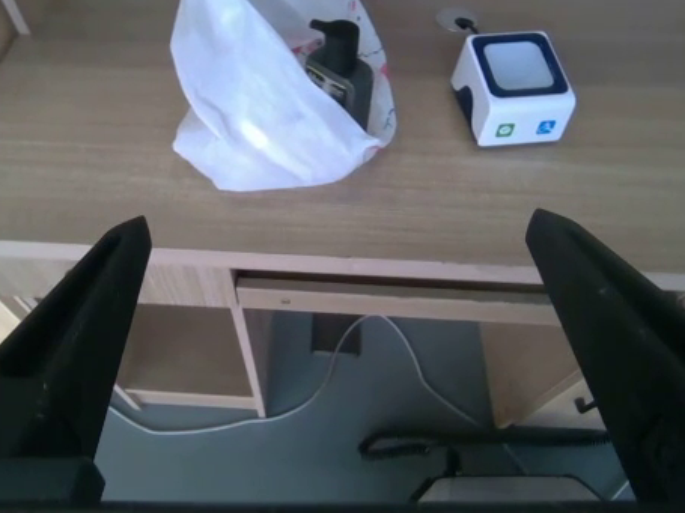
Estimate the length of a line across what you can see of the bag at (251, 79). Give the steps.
Real size ≈ 20.9 cm
Edges: (179, 82), (385, 76)
Size in pixels = √((385 − 179)² + (82 − 76)²) = 206 px
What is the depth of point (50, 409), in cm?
7.9
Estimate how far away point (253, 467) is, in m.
1.00
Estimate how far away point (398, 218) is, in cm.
47.2
